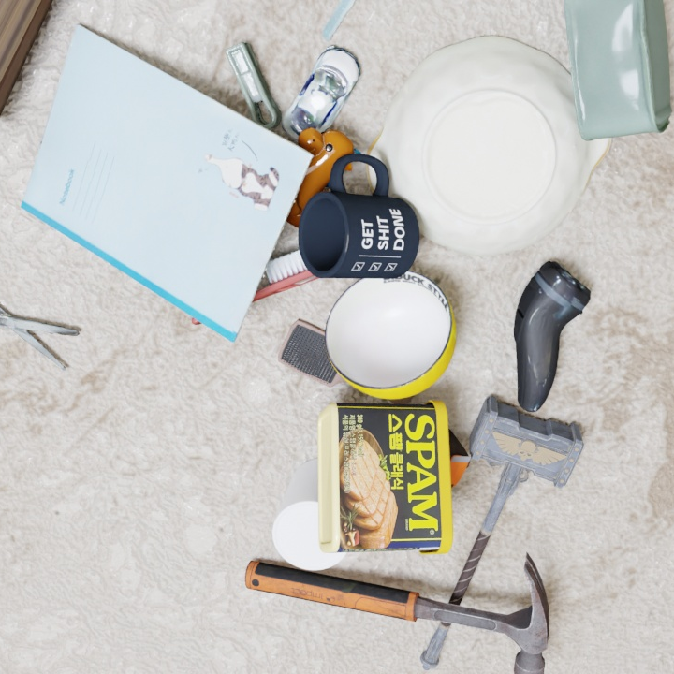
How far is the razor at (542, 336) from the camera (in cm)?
78.8
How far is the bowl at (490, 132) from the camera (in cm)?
73.4
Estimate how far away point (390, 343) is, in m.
0.746
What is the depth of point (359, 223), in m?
0.694
